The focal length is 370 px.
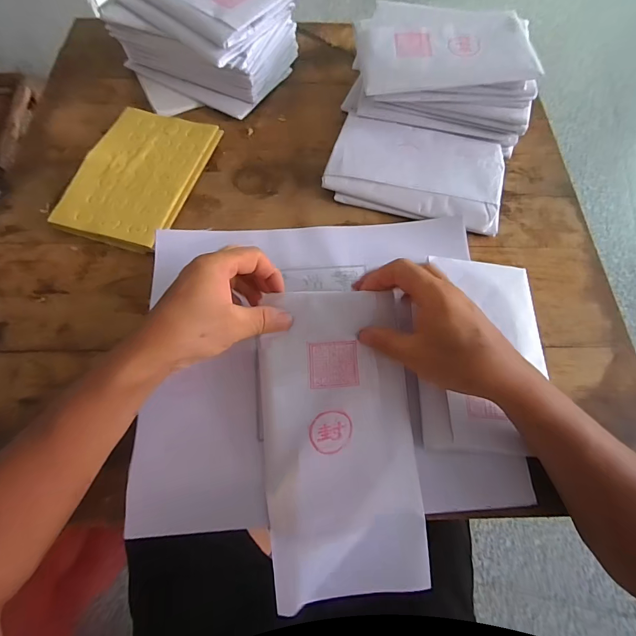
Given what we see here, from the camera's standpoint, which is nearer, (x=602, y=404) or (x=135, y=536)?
(x=135, y=536)

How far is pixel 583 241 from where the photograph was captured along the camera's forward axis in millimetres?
440

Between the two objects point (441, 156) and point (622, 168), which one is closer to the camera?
point (441, 156)

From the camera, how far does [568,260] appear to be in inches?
16.87

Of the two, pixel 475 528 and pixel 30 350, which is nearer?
pixel 30 350

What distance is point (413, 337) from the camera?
0.29 m

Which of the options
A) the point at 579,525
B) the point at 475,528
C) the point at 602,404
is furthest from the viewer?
the point at 475,528

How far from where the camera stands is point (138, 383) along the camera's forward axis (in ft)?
0.86

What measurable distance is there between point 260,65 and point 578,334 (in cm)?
49.2

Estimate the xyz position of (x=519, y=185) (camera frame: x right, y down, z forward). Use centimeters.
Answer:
(25.5, -16.8, 46.9)

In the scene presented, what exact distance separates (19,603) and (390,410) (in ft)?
2.84

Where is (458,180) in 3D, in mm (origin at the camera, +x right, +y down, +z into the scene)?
(163, -159, 431)

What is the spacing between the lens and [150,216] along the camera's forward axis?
1.366 feet

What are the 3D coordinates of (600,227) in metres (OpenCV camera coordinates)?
(0.987, -0.317, 1.297)

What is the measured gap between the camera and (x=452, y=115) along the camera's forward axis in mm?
454

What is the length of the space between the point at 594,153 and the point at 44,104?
1.66 metres

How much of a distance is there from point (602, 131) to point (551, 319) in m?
1.43

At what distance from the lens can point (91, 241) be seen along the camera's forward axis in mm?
421

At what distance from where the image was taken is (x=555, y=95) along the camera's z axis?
4.833 ft

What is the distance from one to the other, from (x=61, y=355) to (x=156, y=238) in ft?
0.50

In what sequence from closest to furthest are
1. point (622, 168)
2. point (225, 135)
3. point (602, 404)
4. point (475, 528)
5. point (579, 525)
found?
point (579, 525), point (602, 404), point (225, 135), point (475, 528), point (622, 168)

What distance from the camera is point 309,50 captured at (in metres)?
0.56

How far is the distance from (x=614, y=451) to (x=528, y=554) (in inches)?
32.39
